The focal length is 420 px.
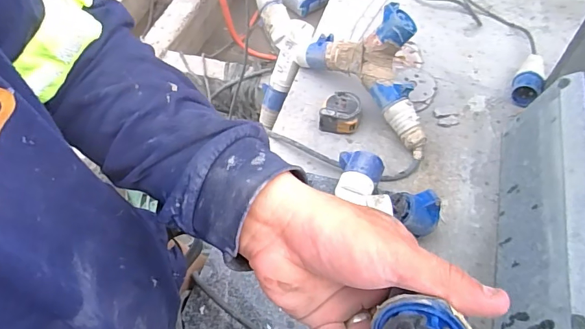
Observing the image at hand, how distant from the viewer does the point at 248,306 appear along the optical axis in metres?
0.524

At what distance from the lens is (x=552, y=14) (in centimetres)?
89.2

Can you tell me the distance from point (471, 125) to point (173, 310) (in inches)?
22.35

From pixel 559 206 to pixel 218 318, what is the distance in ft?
1.402

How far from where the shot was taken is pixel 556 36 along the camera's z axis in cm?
85.0

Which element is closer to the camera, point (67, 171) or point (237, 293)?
point (67, 171)

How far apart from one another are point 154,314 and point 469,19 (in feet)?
2.774

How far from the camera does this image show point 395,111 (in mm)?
674

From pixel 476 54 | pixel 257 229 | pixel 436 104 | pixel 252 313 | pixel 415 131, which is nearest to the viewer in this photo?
pixel 257 229

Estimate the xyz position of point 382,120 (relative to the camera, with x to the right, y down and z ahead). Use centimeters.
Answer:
(15.5, -7.7, 72.8)

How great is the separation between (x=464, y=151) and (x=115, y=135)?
1.872 feet

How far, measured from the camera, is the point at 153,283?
0.355 meters

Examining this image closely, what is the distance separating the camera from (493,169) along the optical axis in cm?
66.4

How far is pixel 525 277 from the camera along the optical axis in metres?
0.500

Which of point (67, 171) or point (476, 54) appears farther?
point (476, 54)

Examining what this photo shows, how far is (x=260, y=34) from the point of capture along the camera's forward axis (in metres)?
1.974

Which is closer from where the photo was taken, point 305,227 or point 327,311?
point 305,227

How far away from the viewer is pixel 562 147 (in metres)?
0.528

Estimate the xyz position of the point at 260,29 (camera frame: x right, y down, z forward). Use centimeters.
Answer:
(-14.9, -62.9, 195.7)

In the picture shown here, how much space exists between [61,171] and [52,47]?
8.2 centimetres

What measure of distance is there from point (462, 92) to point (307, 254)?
645 millimetres

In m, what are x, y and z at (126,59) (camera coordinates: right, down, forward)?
(-0.118, -0.075, 0.299)

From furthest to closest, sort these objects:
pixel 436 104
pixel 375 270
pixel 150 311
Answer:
1. pixel 436 104
2. pixel 150 311
3. pixel 375 270
